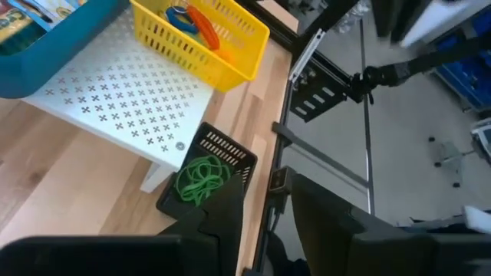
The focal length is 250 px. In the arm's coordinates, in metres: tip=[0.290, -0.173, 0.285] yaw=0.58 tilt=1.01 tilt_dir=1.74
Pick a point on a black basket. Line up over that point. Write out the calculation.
Black basket: at (212, 142)
Spot straight below the gripper: (133, 253)
Error right in the image: about 0.083 m
Error up in the image: about 0.178 m
Image right, in the arm's axes = (cos(yaw), sin(yaw)) = (cos(0.58), sin(0.58)) = (0.836, 0.548)
Image up, in the arm's axes = (-sin(yaw), cos(yaw)) = (-0.548, 0.836)
Move = error right * image right + error up * image up = 0.083 * (0.836, 0.548) + 0.178 * (-0.548, 0.836) = (-0.028, 0.194) m
Target = tip + move = (0.290, -0.173) + (-0.028, 0.194) = (0.262, 0.021) m
Length of the move = sqrt((-0.028)^2 + 0.194^2) = 0.196 m
Lined up before the move (within 0.02 m)? 0.196 >= 0.02, so no
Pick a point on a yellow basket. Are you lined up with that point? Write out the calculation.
Yellow basket: at (242, 33)
Spot straight below the gripper: (133, 253)
Error right in the image: about 0.049 m
Error up in the image: about 0.270 m
Image right, in the arm's axes = (cos(yaw), sin(yaw)) = (cos(0.58), sin(0.58)) = (0.836, 0.548)
Image up, in the arm's axes = (-sin(yaw), cos(yaw)) = (-0.548, 0.836)
Move = error right * image right + error up * image up = 0.049 * (0.836, 0.548) + 0.270 * (-0.548, 0.836) = (-0.107, 0.253) m
Target = tip + move = (0.290, -0.173) + (-0.107, 0.253) = (0.183, 0.080) m
Length of the move = sqrt((-0.107)^2 + 0.253^2) = 0.275 m
Lined up (within 0.02 m)? 0.275 >= 0.02, so no
